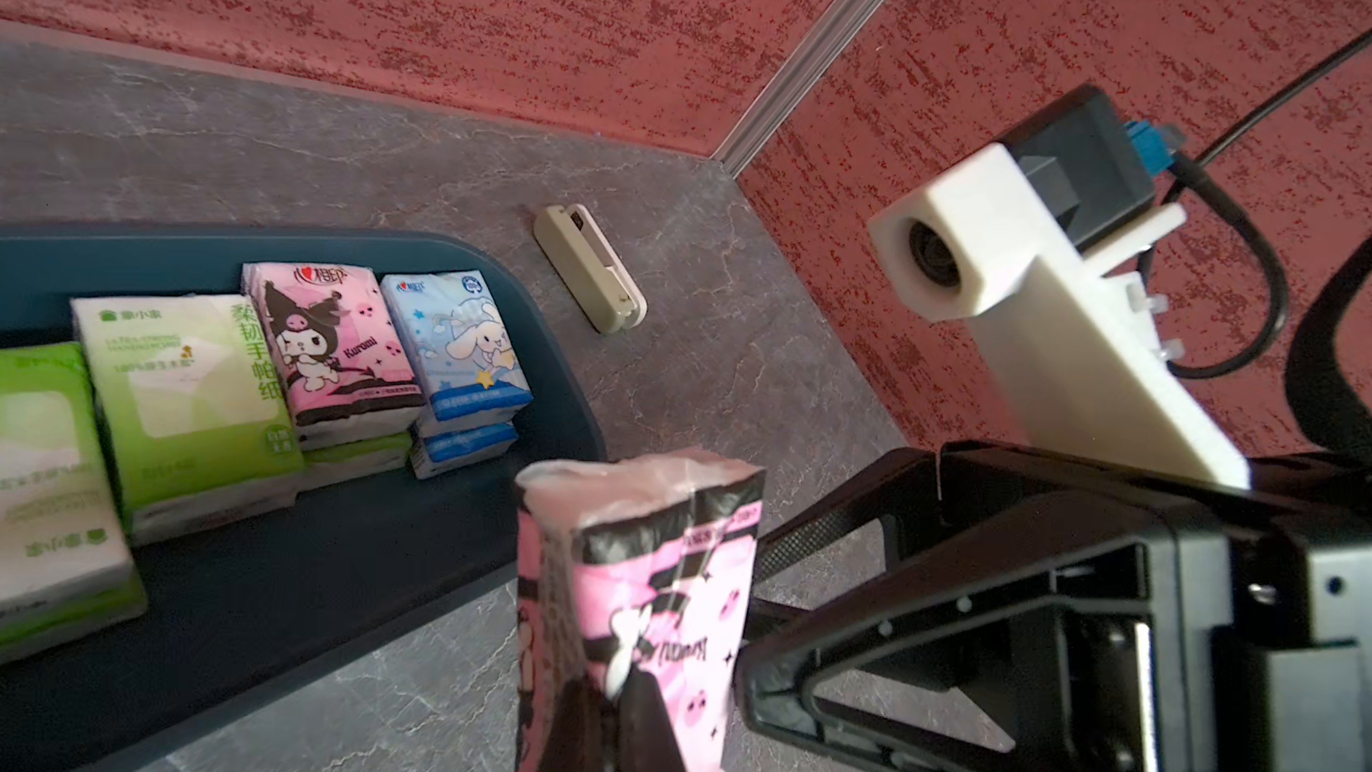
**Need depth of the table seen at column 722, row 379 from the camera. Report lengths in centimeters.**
48.5 cm

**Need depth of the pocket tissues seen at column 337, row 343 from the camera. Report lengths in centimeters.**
23.4 cm

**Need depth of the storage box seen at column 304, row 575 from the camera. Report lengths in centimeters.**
23.3 cm

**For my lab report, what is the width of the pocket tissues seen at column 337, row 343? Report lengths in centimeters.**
5.0 cm

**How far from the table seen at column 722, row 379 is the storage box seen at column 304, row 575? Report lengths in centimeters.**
34.8 cm

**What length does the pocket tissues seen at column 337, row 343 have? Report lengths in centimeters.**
7.7 cm

